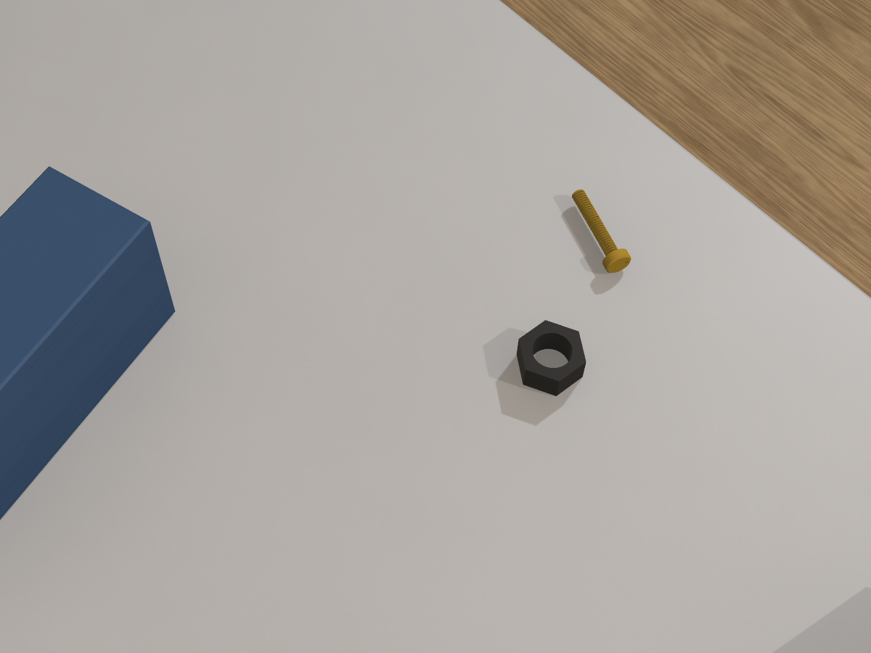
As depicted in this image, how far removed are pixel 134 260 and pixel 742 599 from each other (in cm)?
16.9

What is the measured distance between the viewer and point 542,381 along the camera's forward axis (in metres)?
0.351

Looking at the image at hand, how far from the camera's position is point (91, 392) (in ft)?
1.129

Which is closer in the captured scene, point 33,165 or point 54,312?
point 54,312

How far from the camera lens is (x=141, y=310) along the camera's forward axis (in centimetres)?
34.7

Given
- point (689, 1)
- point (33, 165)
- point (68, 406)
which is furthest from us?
point (689, 1)

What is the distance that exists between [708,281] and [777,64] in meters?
1.228

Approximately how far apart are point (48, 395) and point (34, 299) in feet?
0.080

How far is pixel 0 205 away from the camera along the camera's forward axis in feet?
1.253

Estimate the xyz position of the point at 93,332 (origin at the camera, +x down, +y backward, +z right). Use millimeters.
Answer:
(2, -330, -83)

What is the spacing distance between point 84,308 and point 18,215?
0.098 feet

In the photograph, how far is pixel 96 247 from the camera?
32.4 centimetres

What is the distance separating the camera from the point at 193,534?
0.333 metres

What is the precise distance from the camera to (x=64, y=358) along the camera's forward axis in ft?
1.060

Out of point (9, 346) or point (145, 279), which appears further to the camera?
point (145, 279)

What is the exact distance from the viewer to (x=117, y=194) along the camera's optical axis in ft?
1.263

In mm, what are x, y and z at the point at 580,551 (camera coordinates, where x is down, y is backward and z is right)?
(55, -333, 36)
